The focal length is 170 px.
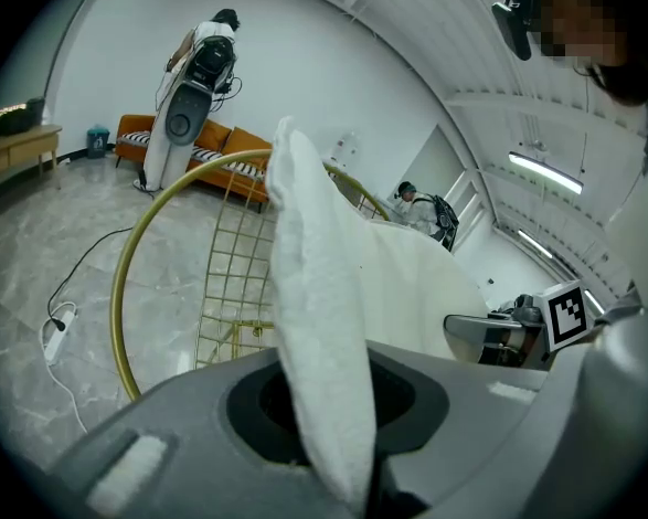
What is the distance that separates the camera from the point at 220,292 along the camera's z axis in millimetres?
784

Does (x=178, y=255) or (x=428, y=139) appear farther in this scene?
(x=428, y=139)

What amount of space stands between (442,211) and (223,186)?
2558 mm

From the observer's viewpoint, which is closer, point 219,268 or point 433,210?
point 219,268

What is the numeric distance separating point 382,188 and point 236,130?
213.3 centimetres

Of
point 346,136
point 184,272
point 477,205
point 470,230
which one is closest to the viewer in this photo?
point 184,272

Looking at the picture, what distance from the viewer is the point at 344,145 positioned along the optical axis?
1761 millimetres

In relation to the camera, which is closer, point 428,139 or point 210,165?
point 210,165

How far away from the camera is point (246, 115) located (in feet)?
4.682

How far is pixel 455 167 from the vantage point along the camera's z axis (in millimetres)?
2522

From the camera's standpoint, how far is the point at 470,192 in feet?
10.116

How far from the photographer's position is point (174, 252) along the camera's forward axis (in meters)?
0.765

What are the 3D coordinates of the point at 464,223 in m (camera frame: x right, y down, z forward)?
(3.793, -0.987, 3.662)

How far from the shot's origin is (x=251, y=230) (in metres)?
1.342

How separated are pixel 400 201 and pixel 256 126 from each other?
7.762ft

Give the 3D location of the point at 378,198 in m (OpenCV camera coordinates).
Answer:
(0.825, -0.944, 2.401)

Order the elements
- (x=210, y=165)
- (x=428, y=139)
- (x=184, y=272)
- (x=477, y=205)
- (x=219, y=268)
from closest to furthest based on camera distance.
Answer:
(x=210, y=165)
(x=184, y=272)
(x=219, y=268)
(x=428, y=139)
(x=477, y=205)

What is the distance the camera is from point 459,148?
2.253 meters

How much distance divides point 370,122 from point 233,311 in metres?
2.537

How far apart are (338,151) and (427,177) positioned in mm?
1829

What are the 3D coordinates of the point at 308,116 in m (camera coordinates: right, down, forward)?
(-0.191, -1.681, 1.607)

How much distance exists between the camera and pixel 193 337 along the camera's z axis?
1.802 feet

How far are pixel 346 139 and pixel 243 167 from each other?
1.208m
